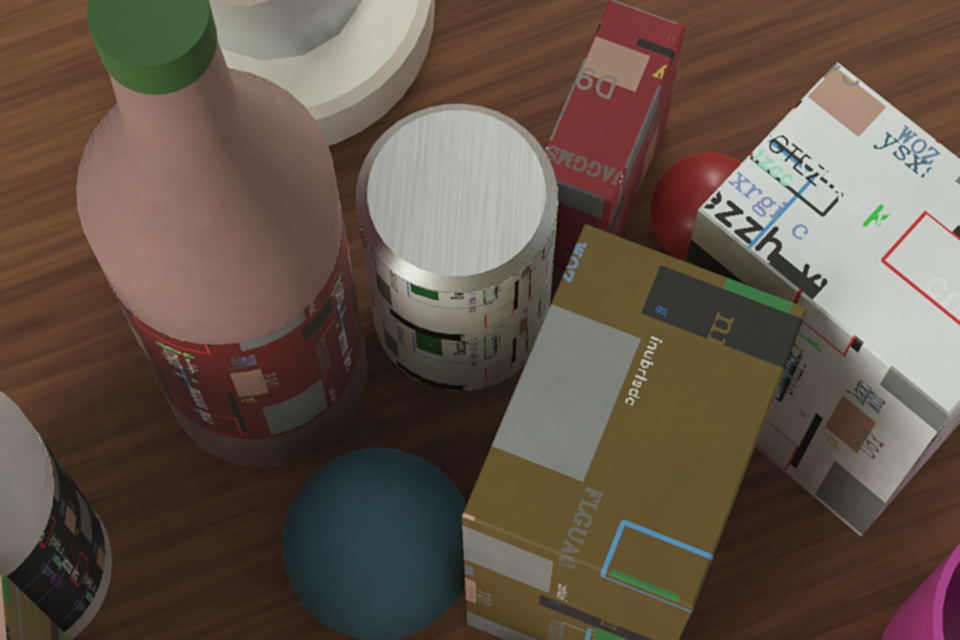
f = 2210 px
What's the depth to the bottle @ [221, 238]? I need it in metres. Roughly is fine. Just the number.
0.62
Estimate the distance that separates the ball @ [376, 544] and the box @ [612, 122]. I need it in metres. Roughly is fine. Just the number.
0.17
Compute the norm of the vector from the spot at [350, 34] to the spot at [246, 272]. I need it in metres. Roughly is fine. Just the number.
0.22
